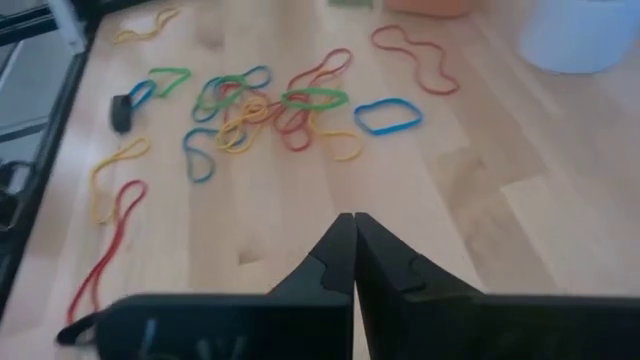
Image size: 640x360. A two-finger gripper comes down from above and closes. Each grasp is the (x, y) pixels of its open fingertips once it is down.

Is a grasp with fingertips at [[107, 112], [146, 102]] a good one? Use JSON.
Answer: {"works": true}

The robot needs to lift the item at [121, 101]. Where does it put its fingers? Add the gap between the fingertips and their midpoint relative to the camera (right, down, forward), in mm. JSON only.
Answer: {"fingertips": [[107, 124], [140, 116]], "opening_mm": 47, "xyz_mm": [-248, -73, 412]}

